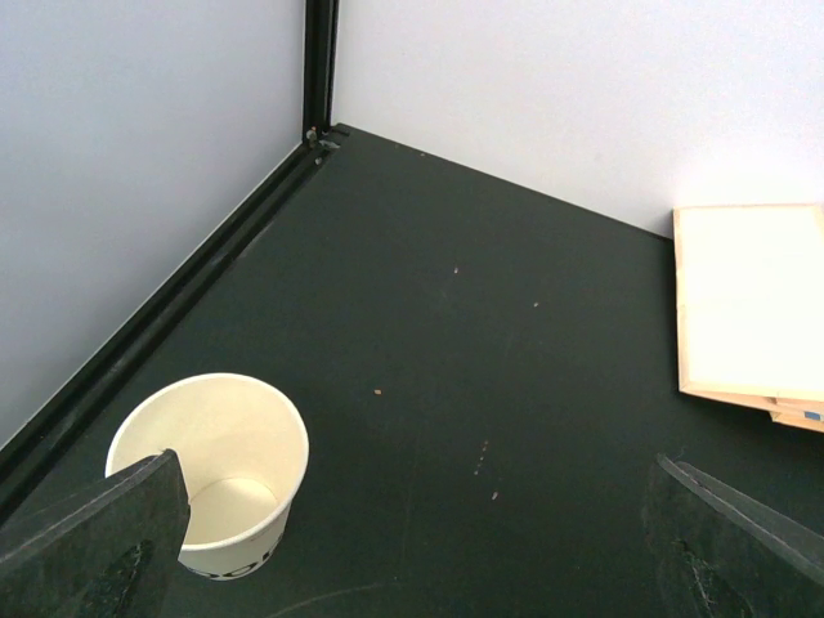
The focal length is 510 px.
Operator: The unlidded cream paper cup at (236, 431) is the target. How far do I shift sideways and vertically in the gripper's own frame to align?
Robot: left 0.103 m, down 0.112 m
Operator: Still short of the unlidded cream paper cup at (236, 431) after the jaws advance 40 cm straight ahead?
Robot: no
